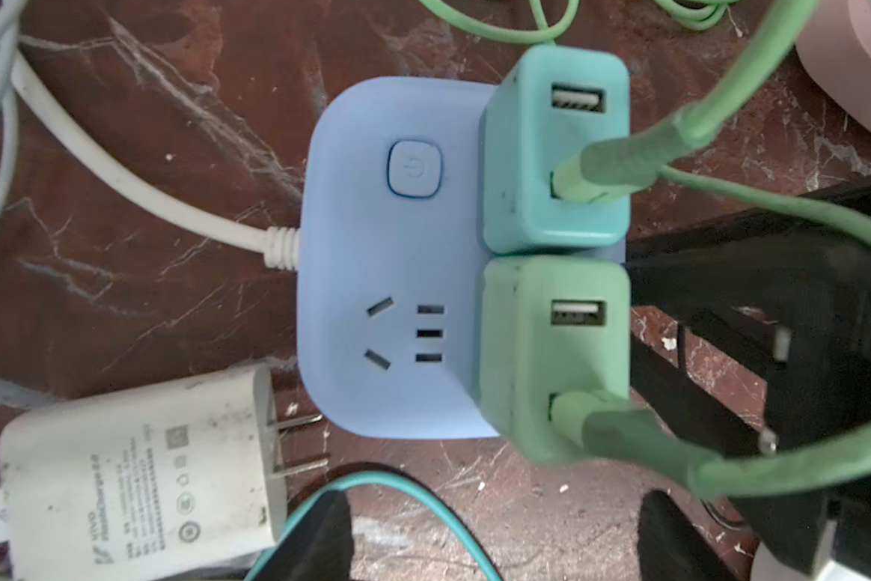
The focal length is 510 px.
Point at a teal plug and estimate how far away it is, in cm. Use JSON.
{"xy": [550, 152], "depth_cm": 10.7}
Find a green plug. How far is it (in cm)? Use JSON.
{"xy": [546, 354], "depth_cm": 10.4}
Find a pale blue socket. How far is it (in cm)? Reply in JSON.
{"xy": [387, 268], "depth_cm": 14.3}
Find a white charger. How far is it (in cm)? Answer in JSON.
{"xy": [146, 487], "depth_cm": 13.0}
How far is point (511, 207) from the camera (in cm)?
10.9
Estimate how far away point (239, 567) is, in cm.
15.7
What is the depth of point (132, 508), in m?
0.129
